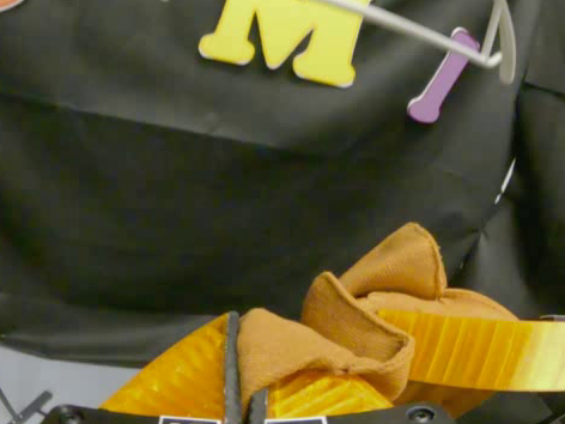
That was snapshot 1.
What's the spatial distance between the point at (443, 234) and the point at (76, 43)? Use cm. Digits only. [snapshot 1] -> 98.9
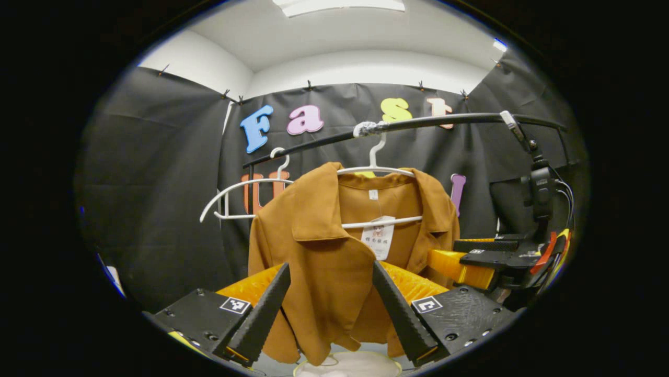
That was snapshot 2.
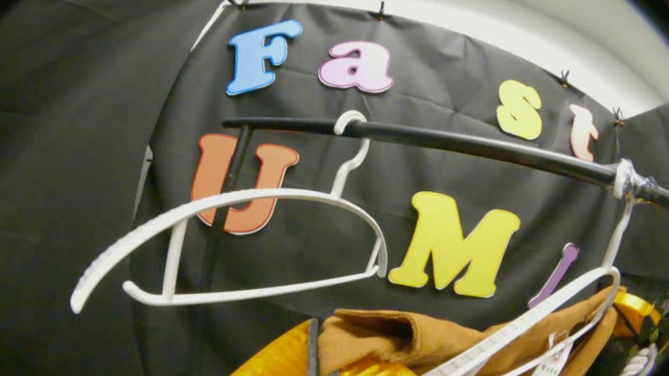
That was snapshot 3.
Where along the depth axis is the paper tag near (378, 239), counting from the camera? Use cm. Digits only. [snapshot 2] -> 25.5
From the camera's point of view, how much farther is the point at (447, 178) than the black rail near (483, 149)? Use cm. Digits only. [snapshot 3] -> 48.8
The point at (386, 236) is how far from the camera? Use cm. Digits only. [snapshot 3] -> 64.3
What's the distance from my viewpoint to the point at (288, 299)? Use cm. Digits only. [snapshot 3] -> 61.4
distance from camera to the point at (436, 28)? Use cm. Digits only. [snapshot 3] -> 69.8
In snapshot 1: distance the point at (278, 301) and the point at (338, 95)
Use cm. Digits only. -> 57.7
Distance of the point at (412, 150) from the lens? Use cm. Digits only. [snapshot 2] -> 77.1
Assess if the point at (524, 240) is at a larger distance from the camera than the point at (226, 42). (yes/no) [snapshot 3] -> no
